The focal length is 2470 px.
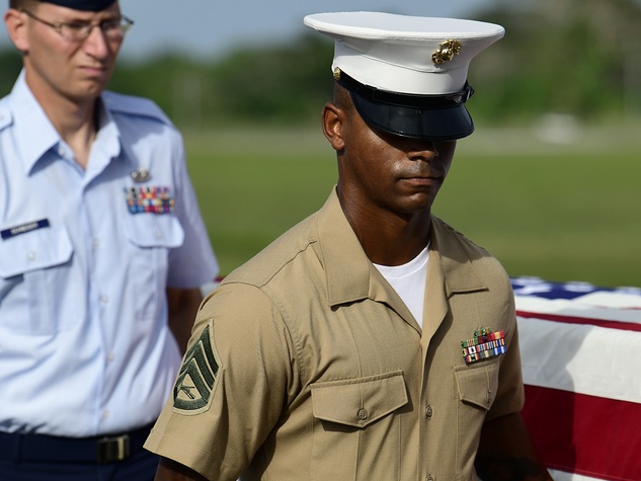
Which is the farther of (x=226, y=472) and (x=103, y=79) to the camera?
(x=103, y=79)

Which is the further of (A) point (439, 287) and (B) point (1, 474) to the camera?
(B) point (1, 474)

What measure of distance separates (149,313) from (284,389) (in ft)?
7.44

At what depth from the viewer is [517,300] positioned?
6046 mm

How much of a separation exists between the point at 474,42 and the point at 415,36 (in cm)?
19

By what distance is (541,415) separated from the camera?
5.30 meters

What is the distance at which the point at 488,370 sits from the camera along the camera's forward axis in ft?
14.1

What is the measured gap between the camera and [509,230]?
49289 millimetres

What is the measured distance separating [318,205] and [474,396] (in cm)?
5793

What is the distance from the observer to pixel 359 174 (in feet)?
13.5

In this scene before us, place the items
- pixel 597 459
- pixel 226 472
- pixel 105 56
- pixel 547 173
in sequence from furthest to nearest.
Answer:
pixel 547 173 > pixel 105 56 > pixel 597 459 > pixel 226 472

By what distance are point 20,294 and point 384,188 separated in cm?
195

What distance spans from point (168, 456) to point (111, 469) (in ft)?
6.63

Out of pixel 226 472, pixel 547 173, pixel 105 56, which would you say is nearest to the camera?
pixel 226 472

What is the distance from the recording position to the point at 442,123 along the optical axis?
13.3ft

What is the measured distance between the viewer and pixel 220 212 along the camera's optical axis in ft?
187

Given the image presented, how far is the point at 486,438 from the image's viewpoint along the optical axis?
4720 millimetres

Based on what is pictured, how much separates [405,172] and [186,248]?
8.94ft

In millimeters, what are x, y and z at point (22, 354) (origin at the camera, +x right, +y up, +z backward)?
(-694, -267, -5773)

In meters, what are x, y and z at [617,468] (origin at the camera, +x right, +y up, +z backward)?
(0.59, -0.45, -4.92)

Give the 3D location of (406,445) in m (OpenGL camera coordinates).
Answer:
(0.14, -0.34, -4.07)

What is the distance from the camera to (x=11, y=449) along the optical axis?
576 cm

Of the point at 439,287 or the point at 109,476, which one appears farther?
the point at 109,476
